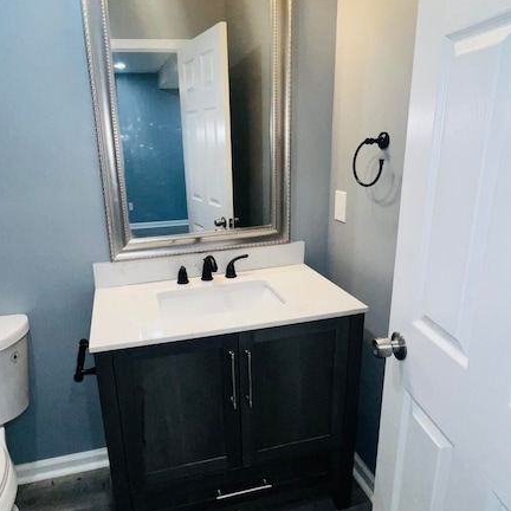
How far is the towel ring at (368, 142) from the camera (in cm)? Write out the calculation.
Opposite edges: (381, 131), (366, 188)
Real span ≈ 19.0 cm
Span in the image = √((381 − 366)² + (188 − 131)²) = 59 px
Focal length ≈ 390 px
Distance from the camera = focal length × real span ÷ span in the image = 390 × 19.0 ÷ 59 = 125.6 cm
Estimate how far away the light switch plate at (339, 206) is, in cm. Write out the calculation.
Opposite edges: (340, 190), (339, 222)
Real span ≈ 13.1 cm
Span in the image = √((340 − 339)² + (222 − 190)²) = 32 px
Distance from the camera = focal length × real span ÷ span in the image = 390 × 13.1 ÷ 32 = 159.7 cm
